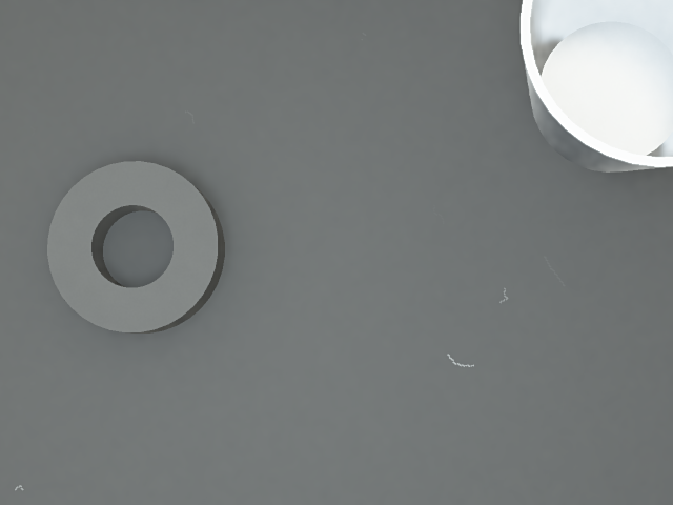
Q1. Camera distance of the cup at column 653, row 77? [cm] Just the number.
A1. 50.3

Q2. Say the depth of the spot at pixel column 430, row 277. [cm] Just the number.
A2. 50.5

Q3. How far away from the viewer does the spot at pixel column 310, row 84 sit? [cm] Just the number.
A3. 51.4

Q4. Range to the spot at pixel column 663, row 21? [cm] Just the number.
A4. 49.0

Q5. Give the depth of the spot at pixel column 400, row 349 relative to the camera. [cm] Just the number.
A5. 50.3

Q6. Depth of the spot at pixel column 191, row 337 from the viewer? [cm] Just the number.
A6. 50.8

